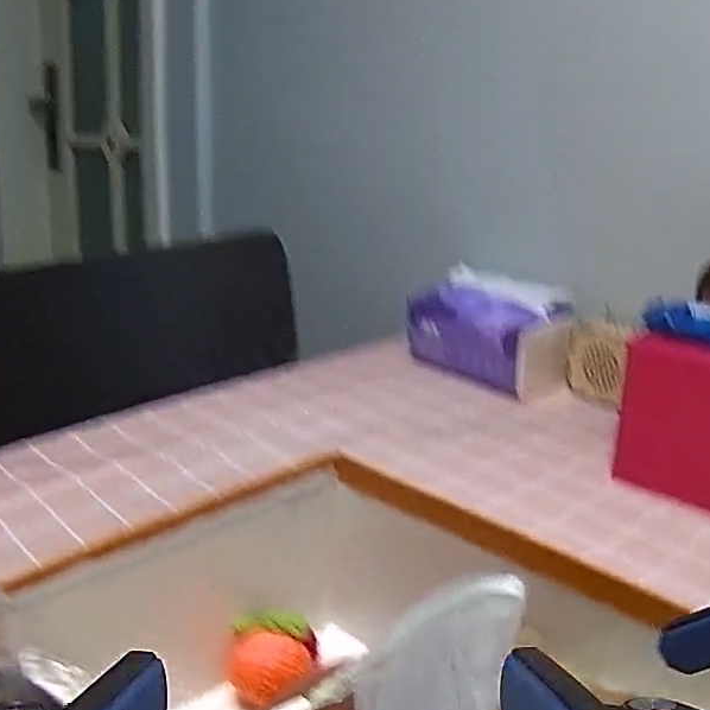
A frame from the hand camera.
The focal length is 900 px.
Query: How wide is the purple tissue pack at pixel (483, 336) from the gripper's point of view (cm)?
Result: roughly 8.5 centimetres
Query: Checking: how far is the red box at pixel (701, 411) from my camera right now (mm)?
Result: roughly 606 millimetres
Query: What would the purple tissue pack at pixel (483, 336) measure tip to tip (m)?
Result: roughly 0.164 metres
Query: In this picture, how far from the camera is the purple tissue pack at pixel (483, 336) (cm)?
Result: roughly 83.0 centimetres
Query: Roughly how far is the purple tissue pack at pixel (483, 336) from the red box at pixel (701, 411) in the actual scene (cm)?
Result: roughly 26.8 centimetres
